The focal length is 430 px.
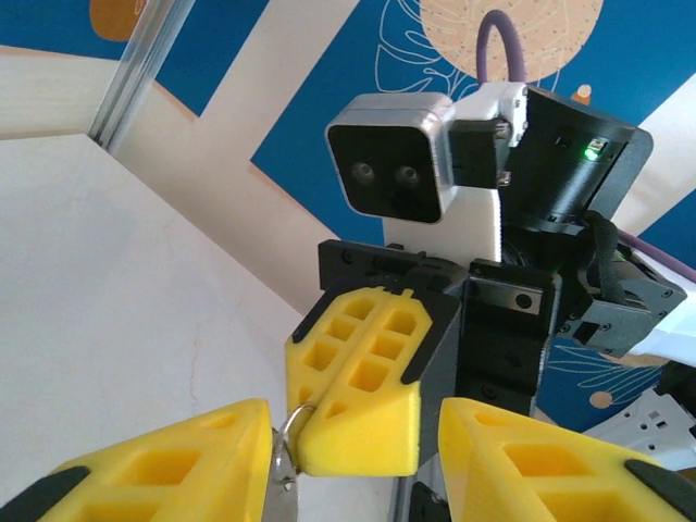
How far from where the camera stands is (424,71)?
626 millimetres

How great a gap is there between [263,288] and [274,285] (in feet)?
0.27

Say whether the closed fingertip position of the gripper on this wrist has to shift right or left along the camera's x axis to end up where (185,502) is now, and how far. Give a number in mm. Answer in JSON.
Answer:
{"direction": "left", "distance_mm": 23}

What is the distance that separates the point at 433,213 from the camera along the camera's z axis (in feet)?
0.51

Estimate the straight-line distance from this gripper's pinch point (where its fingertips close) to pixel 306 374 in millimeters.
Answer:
46

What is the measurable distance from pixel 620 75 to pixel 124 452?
71.0 cm

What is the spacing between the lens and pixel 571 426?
764mm

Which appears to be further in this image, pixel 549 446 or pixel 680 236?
pixel 680 236

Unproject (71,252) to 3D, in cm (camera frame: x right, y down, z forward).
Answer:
(-33.4, -0.9, 51.1)

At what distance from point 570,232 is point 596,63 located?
49.4 centimetres

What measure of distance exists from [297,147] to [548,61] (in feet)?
1.28

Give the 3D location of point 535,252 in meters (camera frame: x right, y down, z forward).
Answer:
(0.107, -0.004, 0.244)

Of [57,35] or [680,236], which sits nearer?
[57,35]

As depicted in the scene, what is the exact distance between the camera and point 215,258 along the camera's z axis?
68.8 cm

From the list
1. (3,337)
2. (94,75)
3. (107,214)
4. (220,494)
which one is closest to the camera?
(220,494)

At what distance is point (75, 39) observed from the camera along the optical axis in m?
0.58

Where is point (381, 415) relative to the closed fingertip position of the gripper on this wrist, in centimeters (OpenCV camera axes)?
(0.8, 1.0, 2.8)

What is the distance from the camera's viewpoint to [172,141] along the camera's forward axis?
2.447 ft

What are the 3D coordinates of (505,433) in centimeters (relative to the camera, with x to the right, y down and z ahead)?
(2.7, 3.0, 7.3)

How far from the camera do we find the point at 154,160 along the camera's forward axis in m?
0.77

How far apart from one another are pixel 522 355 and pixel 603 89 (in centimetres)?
58.0

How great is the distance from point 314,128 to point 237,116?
5.27 inches

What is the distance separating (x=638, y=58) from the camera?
566 millimetres

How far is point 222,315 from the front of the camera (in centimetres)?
60.0

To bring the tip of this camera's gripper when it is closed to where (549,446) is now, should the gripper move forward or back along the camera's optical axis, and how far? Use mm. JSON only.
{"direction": "back", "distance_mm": 23}

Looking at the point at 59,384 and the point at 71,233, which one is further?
the point at 71,233

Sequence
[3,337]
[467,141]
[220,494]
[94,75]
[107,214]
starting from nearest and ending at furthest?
[220,494], [467,141], [3,337], [107,214], [94,75]
